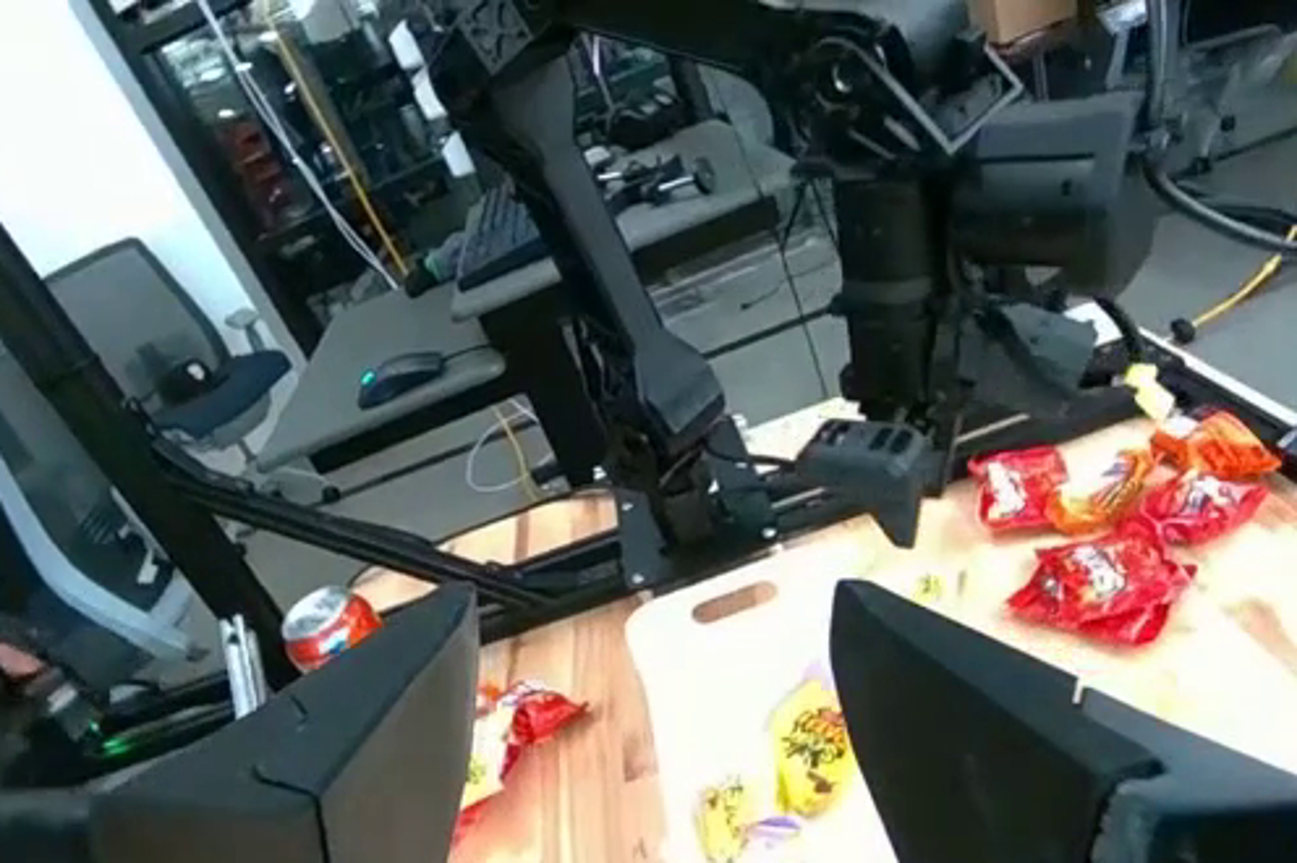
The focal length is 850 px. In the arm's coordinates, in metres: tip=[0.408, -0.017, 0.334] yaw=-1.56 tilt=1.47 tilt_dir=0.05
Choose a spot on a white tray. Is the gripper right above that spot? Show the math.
White tray: at (678, 642)
Where the gripper would land: below the image
Error right in the image ≈ -0.056 m
Error up in the image ≈ 0.345 m
Image right, in the arm's axes = (cos(yaw), sin(yaw)) = (cos(-1.56), sin(-1.56)) = (0.011, -1.000)
Image up, in the arm's axes = (-sin(yaw), cos(yaw)) = (1.000, 0.011)
Move = error right × image right + error up × image up = -0.056 × (0.011, -1.000) + 0.345 × (1.000, 0.011) = (0.344, 0.060) m
Goal = tip + move = (0.408, -0.017) + (0.344, 0.060) = (0.752, 0.043) m
Distance to move = √(0.344² + 0.060²) = 0.349 m
Lined up (within 0.02 m)? 0.349 ≥ 0.02, so no
